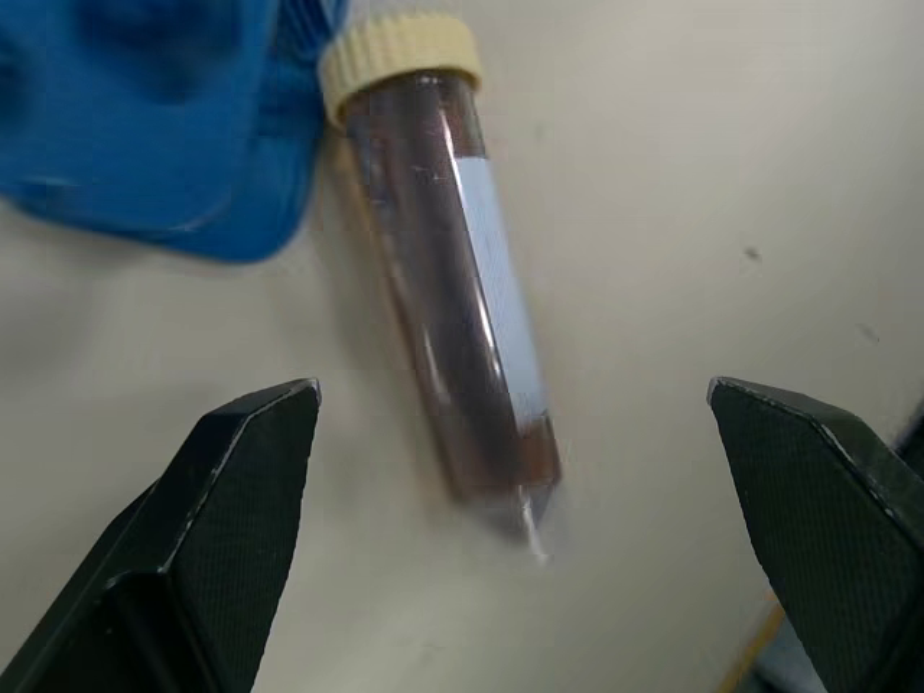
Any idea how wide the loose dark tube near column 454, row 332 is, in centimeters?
2.8
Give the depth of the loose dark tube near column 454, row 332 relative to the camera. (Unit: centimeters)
12.7
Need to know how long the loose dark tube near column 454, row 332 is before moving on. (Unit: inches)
4.6
